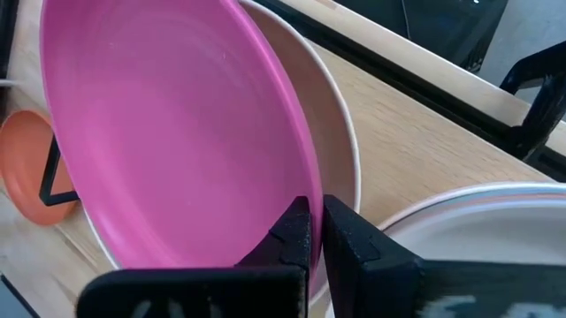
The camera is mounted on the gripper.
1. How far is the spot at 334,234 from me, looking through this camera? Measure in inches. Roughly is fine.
3 in.
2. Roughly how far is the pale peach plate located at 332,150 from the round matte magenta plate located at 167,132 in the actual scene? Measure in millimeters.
89 mm.
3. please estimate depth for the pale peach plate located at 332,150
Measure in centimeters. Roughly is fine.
16 cm.
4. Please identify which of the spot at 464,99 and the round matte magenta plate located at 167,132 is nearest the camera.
The round matte magenta plate located at 167,132.
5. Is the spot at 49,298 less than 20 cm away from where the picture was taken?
No.
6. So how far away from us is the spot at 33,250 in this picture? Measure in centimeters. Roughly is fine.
57 cm.
